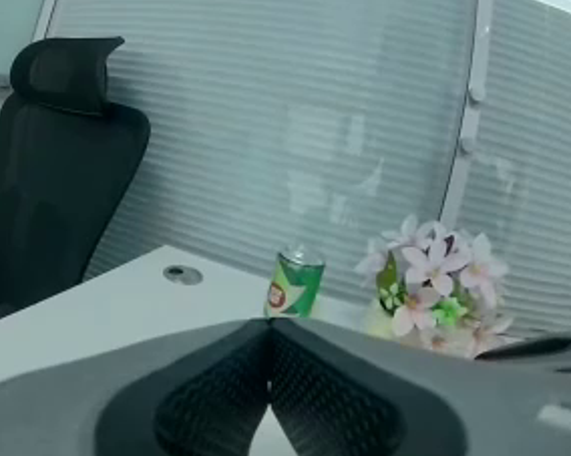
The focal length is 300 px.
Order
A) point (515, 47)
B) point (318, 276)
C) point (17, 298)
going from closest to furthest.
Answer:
point (318, 276)
point (515, 47)
point (17, 298)

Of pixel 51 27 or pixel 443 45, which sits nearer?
pixel 443 45

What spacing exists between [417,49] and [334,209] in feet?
1.174

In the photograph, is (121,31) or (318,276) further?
(121,31)

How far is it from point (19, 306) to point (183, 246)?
1.285ft

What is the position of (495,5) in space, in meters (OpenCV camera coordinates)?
(0.437, -0.430, 0.445)

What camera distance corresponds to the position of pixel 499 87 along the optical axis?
483mm

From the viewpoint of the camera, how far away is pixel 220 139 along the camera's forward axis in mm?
600

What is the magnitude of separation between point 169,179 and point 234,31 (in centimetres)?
35.4

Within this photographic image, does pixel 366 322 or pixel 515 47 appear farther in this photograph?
pixel 515 47

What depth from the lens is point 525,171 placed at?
1.667ft

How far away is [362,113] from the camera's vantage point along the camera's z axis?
54.6 cm

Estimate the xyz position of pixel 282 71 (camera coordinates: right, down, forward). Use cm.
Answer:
(-0.4, -31.1, 55.1)

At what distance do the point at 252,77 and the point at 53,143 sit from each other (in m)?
0.445

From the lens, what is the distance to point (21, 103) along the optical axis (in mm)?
542

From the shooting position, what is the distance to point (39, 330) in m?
0.267

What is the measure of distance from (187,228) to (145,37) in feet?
1.512

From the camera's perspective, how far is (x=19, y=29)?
2.044 feet

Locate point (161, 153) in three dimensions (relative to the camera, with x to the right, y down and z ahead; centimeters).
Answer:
(-27.5, -16.1, 62.7)

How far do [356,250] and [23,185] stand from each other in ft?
2.363

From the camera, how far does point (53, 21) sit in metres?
0.594

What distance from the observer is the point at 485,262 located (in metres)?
0.308

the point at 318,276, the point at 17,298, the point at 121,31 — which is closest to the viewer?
the point at 318,276
